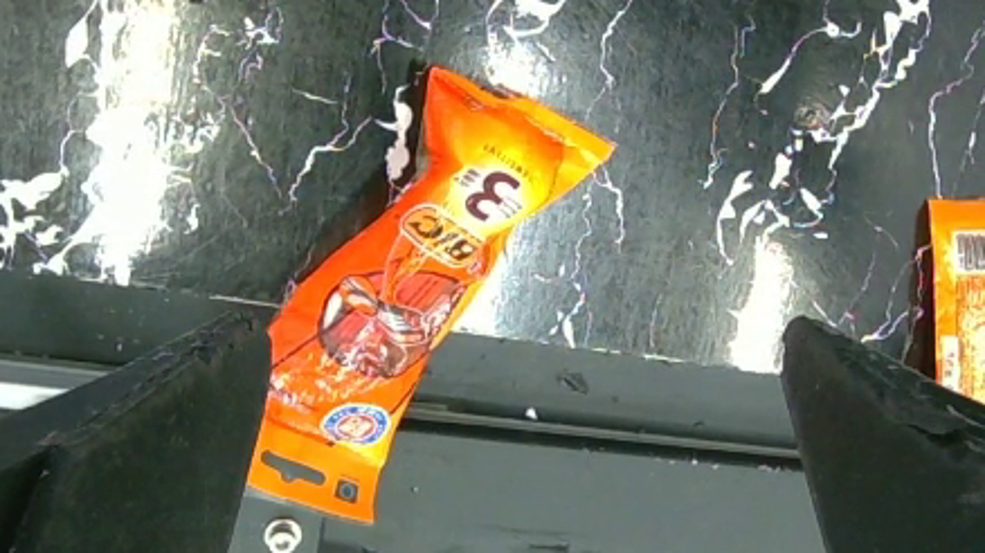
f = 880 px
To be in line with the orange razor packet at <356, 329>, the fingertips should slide 6.4 centimetres left.
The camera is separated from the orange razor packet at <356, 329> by 30.8 centimetres.
